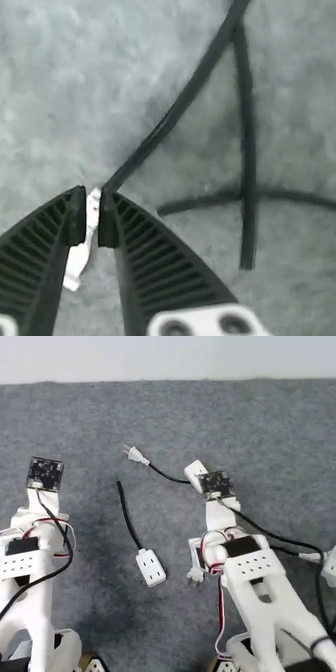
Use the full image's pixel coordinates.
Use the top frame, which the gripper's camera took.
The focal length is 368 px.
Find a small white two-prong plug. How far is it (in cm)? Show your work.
Position in the image: (79, 258)
Edges: (70, 289), (96, 188)
Apparent span = √((96 − 70)² + (289 − 188)²) = 104 px
Physical span ≈ 4.4 cm
Distance from the camera = focal length × physical span ÷ apparent span = 368 × 4.4 ÷ 104 = 15.6 cm
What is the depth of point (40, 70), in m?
0.15
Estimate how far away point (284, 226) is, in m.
0.15
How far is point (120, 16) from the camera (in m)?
0.15
